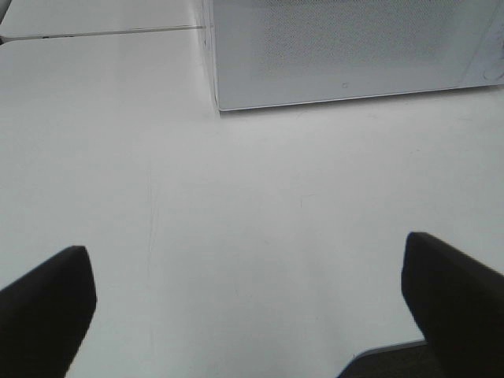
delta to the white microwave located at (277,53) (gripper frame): Right 3.8 centimetres, up 4.0 centimetres and forward 38.7 centimetres
